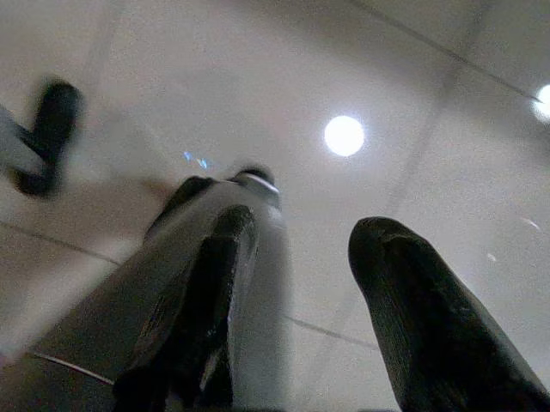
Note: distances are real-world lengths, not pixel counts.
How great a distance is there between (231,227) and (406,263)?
0.041 metres

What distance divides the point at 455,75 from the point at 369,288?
0.602 m

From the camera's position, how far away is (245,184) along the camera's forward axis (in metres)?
0.418

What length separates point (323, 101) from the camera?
56.7 centimetres

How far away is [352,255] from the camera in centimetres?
10.3

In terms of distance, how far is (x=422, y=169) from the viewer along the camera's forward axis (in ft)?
1.963

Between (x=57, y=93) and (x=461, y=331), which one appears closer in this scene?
(x=461, y=331)

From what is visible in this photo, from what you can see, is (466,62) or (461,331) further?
(466,62)

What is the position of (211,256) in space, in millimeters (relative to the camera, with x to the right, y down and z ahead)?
(-14, 12, 73)

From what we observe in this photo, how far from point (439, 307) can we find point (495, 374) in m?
0.012

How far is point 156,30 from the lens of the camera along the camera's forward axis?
1.768 feet

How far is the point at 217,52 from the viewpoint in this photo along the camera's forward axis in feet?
1.792

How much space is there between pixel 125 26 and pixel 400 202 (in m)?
0.532

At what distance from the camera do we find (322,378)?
2.119 ft

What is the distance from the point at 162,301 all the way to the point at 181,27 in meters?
0.569

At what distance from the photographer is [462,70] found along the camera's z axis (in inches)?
22.54

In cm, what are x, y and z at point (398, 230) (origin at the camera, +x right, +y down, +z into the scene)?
(3.0, 0.7, 8.4)

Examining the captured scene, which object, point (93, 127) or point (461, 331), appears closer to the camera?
point (461, 331)

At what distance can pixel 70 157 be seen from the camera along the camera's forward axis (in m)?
0.563

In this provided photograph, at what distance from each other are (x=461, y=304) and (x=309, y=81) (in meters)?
0.541

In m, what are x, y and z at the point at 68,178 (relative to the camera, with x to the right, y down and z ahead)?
(-0.344, -0.037, 0.570)
